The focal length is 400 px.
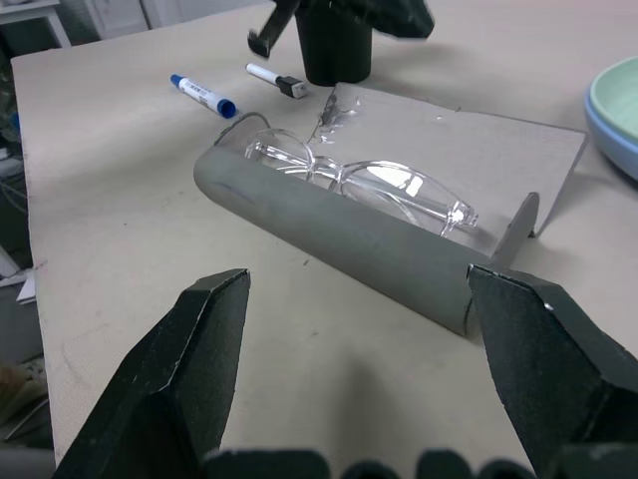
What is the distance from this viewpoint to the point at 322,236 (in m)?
0.16

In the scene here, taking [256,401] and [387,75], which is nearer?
[256,401]

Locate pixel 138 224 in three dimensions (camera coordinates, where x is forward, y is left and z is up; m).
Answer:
(0.211, 0.095, 0.009)

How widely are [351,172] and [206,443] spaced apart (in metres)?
0.16

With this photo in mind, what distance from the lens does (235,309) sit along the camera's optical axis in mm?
97

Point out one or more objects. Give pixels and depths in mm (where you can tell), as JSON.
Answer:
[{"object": "glasses", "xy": [349, 186]}, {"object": "open grey case", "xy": [359, 240], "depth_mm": 150}, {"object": "black cup", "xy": [335, 45], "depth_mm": 318}]

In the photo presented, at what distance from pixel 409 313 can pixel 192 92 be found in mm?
298

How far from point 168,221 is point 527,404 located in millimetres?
184

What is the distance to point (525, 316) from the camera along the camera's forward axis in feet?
0.25

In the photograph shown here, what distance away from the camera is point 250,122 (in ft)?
0.73

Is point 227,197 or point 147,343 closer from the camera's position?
point 147,343

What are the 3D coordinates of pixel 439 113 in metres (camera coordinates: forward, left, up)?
(0.204, -0.065, 0.066)

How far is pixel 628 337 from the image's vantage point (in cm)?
12.6

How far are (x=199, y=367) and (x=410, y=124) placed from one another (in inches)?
7.22

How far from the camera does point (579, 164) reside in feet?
0.67

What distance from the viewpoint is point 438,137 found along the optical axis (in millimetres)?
201

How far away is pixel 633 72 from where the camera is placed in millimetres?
224

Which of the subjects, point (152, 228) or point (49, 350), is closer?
point (49, 350)
